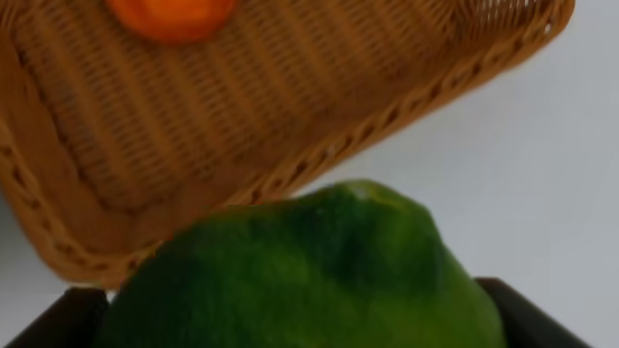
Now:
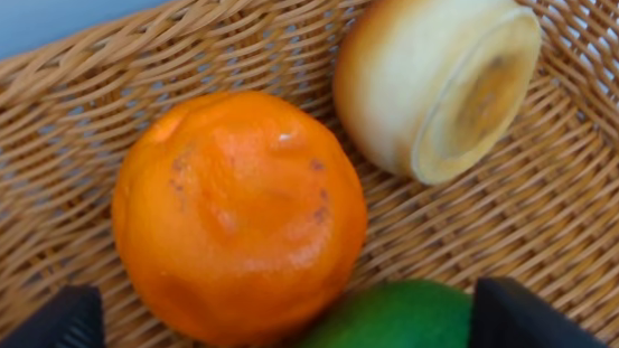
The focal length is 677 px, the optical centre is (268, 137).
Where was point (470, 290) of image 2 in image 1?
[312, 23]
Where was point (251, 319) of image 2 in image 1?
[173, 10]
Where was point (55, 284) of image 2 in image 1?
[63, 14]
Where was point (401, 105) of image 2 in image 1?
out of view
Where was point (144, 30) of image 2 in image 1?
out of view
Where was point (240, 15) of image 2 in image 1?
out of view
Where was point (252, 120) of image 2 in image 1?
out of view
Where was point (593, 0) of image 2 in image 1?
out of view
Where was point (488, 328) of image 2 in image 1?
on the gripper
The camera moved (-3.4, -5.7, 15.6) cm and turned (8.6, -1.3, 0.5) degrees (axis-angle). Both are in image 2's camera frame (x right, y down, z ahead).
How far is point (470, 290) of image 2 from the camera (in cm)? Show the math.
In image 1: (312, 23)
Lens distortion: small
Corrected for the turn = (312, 23) rotated by (-8.6, 1.3, -0.5) degrees = (326, 125)
Disparity in y = 125 − 290 = -165 px
Pixels from centre = 125 − 137 = -12 px
Depth = (focal length × move down − pixels from centre × move ahead) / disparity = (677 × (-5.7) − (-12) × 15.6) / (-165) = (-3858.9 − (-187.2)) / (-165) = -3671.7 / (-165) = 22.3 cm
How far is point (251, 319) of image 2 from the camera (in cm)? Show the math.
In image 1: (173, 10)
Lens distortion: small
Corrected for the turn = (173, 10) rotated by (-8.6, 1.3, -0.5) degrees = (189, 114)
Disparity in y = 114 − 319 = -205 px
Pixels from centre = 114 − 137 = -23 px
Depth = (focal length × move down − pixels from centre × move ahead) / disparity = (677 × (-5.7) − (-23) × 15.6) / (-205) = (-3858.9 − (-358.8)) / (-205) = -3500.1 / (-205) = 17.1 cm
